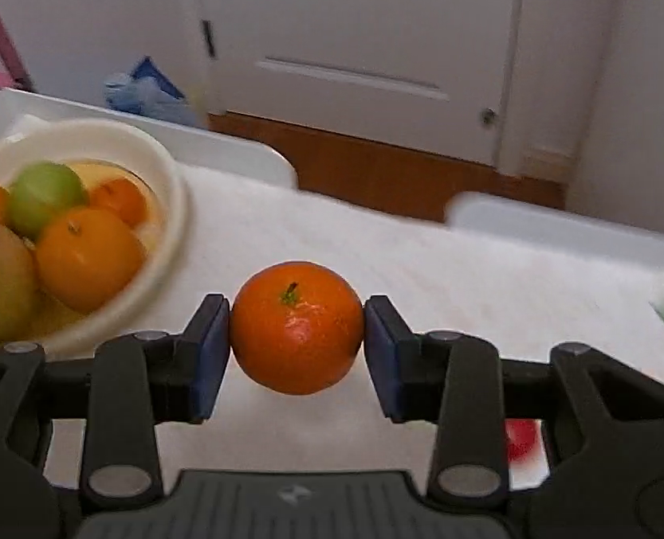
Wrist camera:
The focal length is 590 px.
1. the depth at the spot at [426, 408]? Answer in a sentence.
From the lens, the spot at [426, 408] is about 4.0 inches away.
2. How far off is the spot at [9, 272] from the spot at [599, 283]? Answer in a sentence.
Between the spot at [599, 283] and the spot at [9, 272], the distance is 13.2 inches.
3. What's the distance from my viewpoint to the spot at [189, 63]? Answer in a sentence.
The z-distance from the camera to the spot at [189, 63] is 57.8 inches.
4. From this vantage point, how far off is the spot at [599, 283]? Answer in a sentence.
The z-distance from the camera to the spot at [599, 283] is 13.0 inches.
